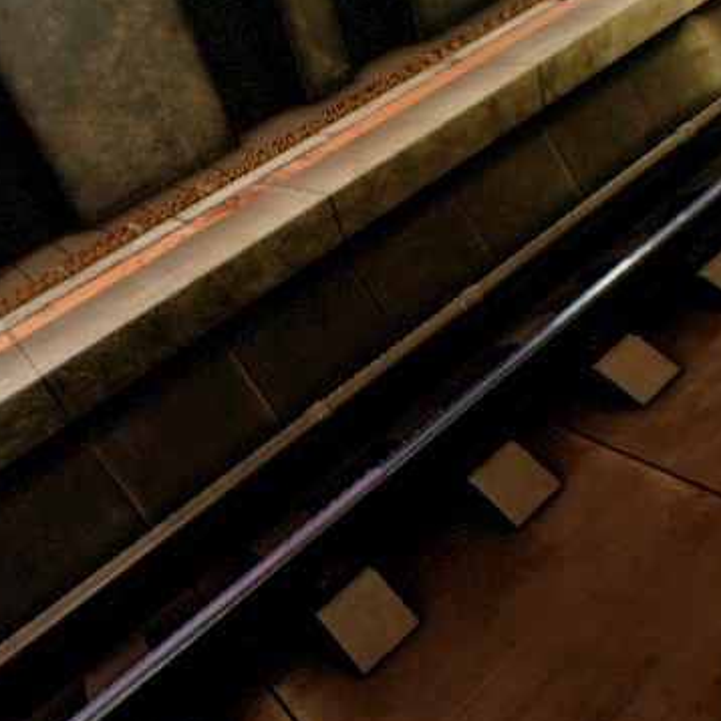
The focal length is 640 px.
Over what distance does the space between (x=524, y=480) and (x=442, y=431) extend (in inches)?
18.2

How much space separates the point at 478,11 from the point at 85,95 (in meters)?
4.22

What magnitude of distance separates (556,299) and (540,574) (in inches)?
86.7

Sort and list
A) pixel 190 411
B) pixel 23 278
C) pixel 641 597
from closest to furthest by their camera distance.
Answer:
pixel 641 597 → pixel 190 411 → pixel 23 278

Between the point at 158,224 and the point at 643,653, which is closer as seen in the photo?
the point at 643,653

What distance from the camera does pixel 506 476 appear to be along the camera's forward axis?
3320 mm

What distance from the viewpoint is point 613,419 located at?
360cm

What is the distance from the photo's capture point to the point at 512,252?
4.89 meters

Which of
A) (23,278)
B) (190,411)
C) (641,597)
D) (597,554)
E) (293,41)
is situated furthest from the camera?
(293,41)

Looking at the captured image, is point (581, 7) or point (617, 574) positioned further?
point (581, 7)

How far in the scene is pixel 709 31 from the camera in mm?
6027

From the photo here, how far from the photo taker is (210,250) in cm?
389

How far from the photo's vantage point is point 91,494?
11.4 feet

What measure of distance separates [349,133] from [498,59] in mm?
1383

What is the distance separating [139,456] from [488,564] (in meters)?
1.99

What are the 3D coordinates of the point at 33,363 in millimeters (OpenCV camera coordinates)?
(-1812, 15, 3368)

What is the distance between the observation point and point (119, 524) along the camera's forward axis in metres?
3.54

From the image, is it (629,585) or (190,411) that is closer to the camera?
(629,585)

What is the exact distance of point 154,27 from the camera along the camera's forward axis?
484 centimetres

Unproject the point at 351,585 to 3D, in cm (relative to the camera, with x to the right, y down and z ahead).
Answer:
(-6, 104, 299)

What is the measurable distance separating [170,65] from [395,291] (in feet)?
8.62

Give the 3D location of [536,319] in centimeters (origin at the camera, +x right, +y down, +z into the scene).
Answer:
(110, -27, 428)

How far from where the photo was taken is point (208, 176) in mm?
5178
